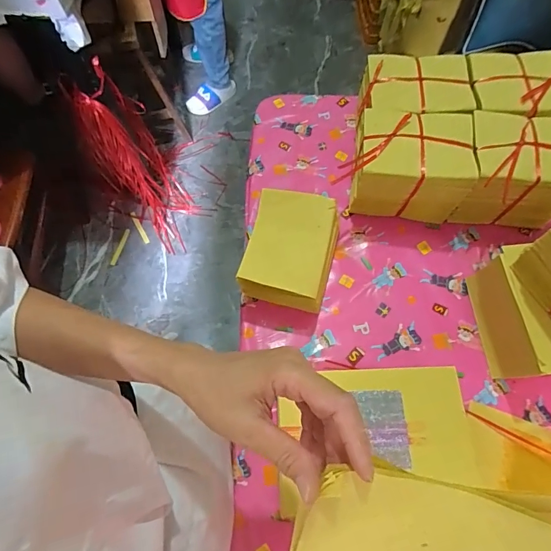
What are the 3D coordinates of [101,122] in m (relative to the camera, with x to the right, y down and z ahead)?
(-0.490, -0.432, 1.101)

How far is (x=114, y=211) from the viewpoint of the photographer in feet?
4.923

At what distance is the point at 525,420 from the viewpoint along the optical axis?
21.57 inches

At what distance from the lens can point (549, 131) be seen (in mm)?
570

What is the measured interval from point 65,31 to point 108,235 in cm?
75.8

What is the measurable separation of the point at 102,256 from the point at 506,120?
130.5cm

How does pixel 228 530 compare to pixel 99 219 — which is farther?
pixel 99 219

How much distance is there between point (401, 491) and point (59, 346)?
0.842 ft

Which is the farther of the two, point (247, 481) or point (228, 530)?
point (247, 481)

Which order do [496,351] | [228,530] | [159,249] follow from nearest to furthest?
1. [228,530]
2. [496,351]
3. [159,249]

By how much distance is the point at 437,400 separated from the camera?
477mm

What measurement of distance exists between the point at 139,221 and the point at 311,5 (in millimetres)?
1322

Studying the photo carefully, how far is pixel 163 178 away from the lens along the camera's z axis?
4.964ft

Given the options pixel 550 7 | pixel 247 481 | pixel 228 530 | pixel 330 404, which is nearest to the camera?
pixel 330 404

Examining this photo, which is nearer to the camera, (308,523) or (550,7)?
(308,523)

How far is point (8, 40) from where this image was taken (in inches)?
40.13

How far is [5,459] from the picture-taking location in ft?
0.612

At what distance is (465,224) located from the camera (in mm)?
661

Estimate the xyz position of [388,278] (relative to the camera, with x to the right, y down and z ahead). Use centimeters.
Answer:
(18.2, 0.5, 63.1)

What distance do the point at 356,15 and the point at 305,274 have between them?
1.749 meters

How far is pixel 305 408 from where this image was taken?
11.32 inches

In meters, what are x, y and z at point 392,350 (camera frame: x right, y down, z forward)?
(0.176, 0.114, 0.588)

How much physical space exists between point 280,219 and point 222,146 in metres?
1.154
